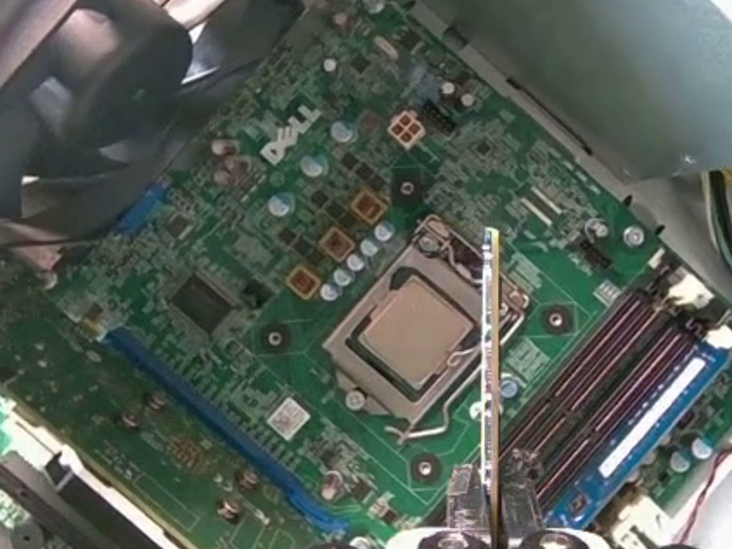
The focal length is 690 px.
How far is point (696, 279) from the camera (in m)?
0.249
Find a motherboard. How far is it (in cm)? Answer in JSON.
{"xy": [255, 361], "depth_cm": 25.8}
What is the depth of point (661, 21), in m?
0.140
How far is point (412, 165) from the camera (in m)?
0.259
